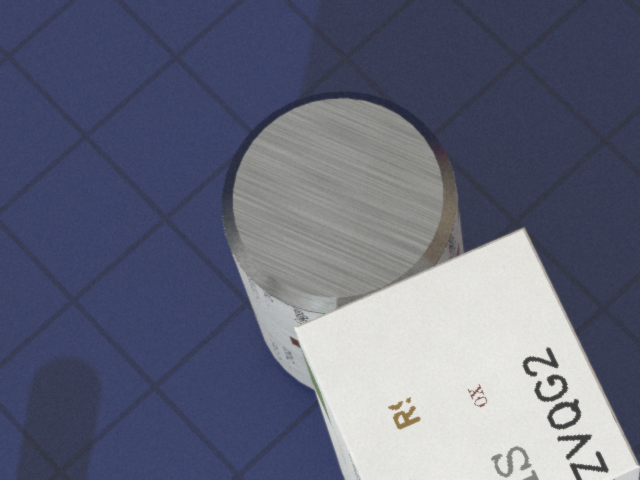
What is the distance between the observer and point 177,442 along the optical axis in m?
0.900

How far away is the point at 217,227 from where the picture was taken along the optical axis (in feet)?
3.031

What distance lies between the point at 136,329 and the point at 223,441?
0.052m

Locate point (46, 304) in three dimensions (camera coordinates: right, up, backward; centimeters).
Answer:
(-9.7, -2.3, -92.0)

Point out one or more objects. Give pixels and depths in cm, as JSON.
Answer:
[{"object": "can", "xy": [335, 210], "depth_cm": 80.5}]

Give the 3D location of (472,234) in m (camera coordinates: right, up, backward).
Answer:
(0.054, 0.002, -0.915)

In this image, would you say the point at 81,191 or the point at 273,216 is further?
the point at 81,191

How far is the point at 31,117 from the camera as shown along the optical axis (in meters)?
0.944

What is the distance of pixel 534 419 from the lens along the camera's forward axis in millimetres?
709

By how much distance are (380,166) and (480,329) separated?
105 millimetres

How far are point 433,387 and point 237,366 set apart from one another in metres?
0.201

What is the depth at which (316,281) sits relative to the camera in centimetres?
79.8

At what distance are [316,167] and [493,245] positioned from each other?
10.0cm

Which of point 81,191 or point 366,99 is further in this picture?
point 81,191

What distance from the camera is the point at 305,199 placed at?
2.647 feet

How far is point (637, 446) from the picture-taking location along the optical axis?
0.885m

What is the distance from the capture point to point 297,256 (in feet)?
2.628

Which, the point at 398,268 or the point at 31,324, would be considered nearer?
the point at 398,268
